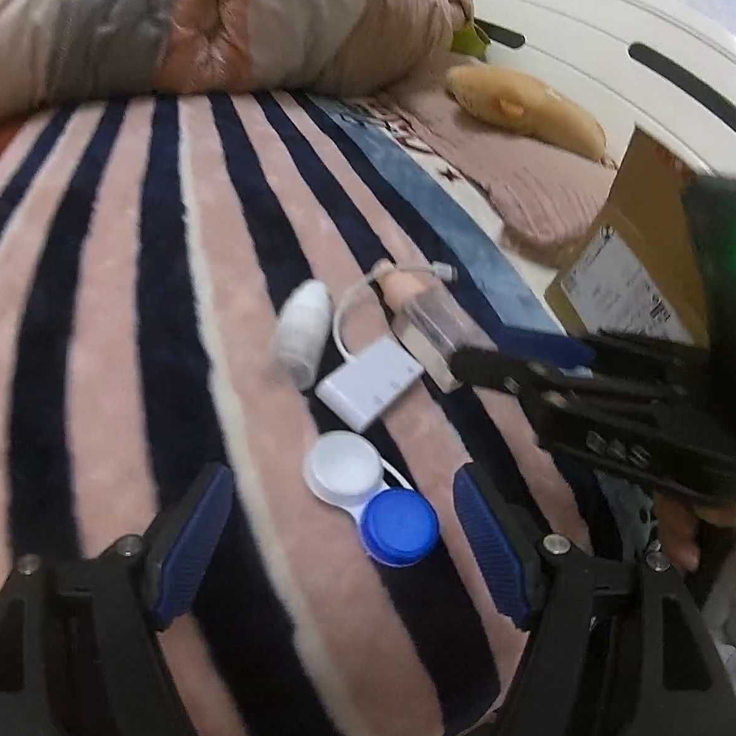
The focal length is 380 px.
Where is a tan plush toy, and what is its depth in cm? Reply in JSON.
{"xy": [525, 108], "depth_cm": 36.9}
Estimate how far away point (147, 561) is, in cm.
6.9
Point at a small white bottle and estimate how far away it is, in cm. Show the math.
Pixel: (304, 332)
Opposite edges: (276, 325), (326, 340)
Span in the image = sqrt((326 - 276)**2 + (340 - 325)**2) = 52 px
Real span ~ 2.5 cm
Depth = focal length * real span / span in the image = 380 * 2.5 / 52 = 18.3 cm
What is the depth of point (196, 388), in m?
0.16
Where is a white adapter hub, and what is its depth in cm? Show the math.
Pixel: (369, 391)
Opposite edges: (348, 359), (393, 406)
Span in the image = sqrt((393 - 348)**2 + (406 - 359)**2) = 65 px
Real span ~ 3.0 cm
Depth = focal length * real span / span in the image = 380 * 3.0 / 65 = 17.5 cm
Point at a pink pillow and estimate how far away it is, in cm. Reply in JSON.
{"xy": [550, 201], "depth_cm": 32.2}
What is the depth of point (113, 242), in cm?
19.4
